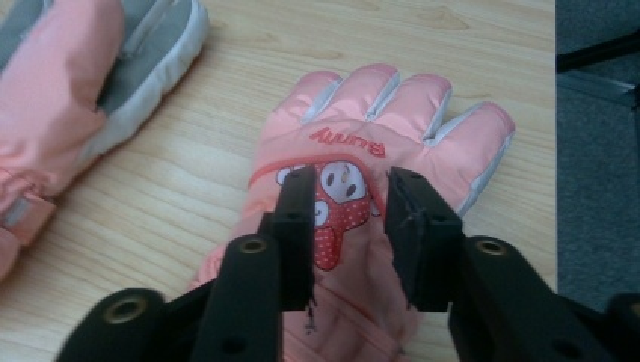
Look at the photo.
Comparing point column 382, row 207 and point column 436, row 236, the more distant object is point column 382, row 207.
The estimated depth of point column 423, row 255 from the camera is 7.4cm.
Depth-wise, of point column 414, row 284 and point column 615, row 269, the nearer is point column 414, row 284.
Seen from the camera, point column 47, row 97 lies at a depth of 14.0cm.
